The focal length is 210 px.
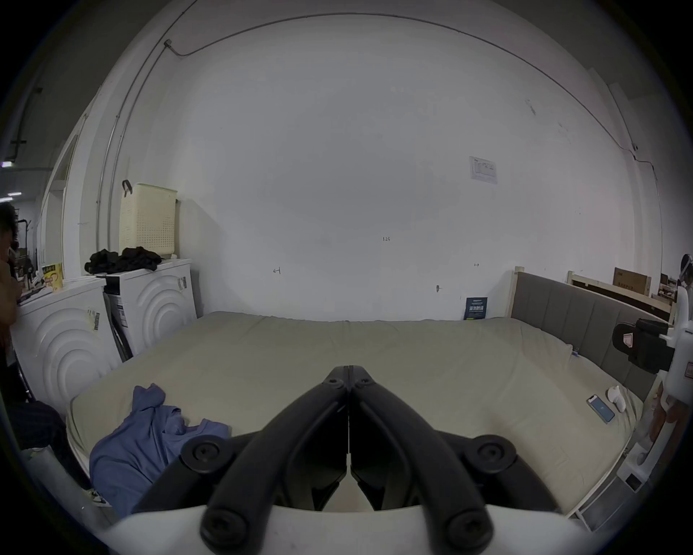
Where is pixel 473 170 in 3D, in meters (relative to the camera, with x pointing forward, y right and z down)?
(1.035, 0.808, -0.688)

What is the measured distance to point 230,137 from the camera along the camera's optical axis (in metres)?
1.042

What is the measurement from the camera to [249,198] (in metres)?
1.119

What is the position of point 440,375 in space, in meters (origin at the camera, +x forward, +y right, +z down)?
(0.606, 0.318, 0.334)

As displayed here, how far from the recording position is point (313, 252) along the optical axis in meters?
1.167

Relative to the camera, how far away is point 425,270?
1.165 metres

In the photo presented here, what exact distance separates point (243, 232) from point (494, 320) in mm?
1662

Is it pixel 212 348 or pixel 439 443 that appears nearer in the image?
pixel 439 443

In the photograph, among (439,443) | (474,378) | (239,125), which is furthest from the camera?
(239,125)

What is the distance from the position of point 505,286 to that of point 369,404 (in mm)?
1540

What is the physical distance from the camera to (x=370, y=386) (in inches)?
3.34

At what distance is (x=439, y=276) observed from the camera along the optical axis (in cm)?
116.8

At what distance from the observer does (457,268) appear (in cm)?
115.5

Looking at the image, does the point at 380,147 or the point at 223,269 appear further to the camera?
the point at 223,269

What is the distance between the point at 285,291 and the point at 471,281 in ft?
3.870

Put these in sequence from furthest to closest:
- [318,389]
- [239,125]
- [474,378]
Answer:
[239,125]
[474,378]
[318,389]

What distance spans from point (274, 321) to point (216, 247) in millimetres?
656

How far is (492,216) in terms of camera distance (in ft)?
3.548

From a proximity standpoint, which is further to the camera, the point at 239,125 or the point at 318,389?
the point at 239,125

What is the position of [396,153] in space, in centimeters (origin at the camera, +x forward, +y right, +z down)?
(104.4, 28.9, -73.5)

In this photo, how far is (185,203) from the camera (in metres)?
1.129

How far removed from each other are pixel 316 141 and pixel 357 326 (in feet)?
3.601

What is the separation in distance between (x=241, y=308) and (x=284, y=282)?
37.1 cm
